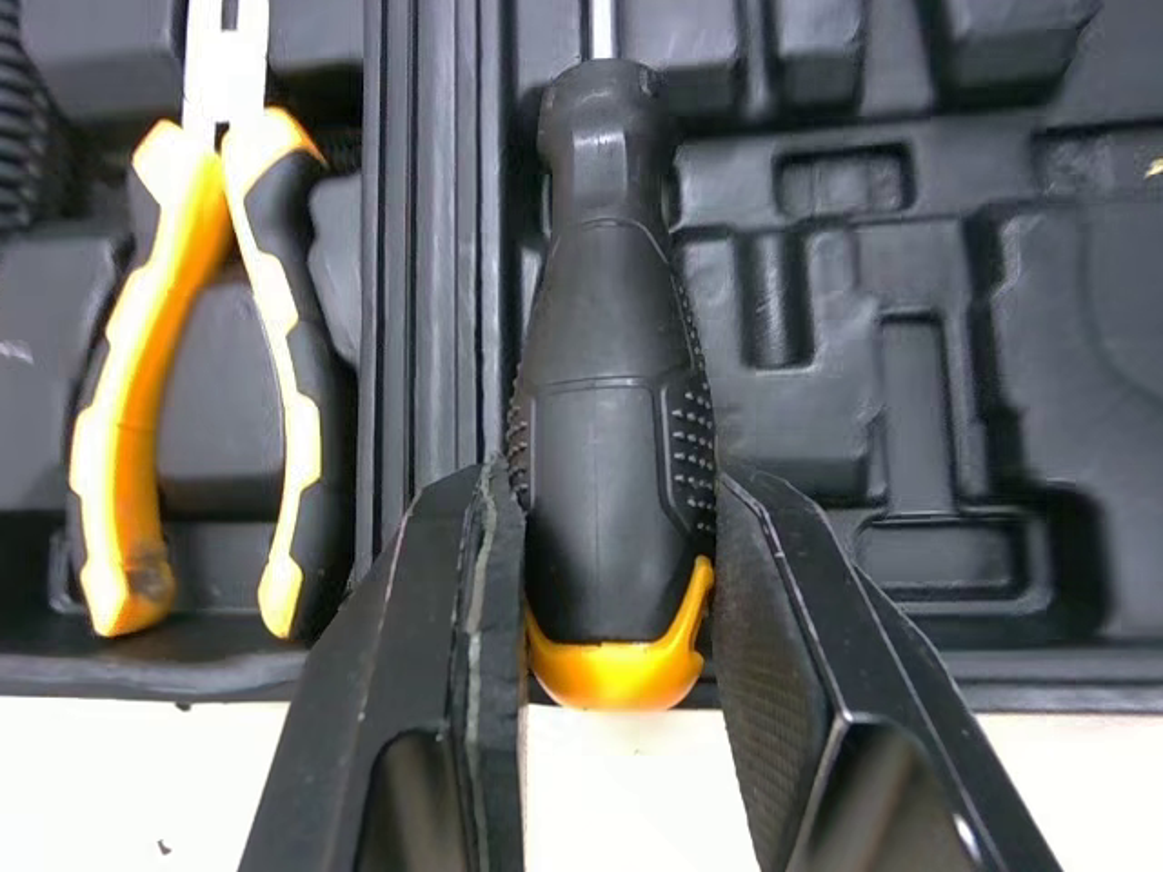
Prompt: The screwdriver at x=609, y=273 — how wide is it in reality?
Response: 2.5 centimeters.

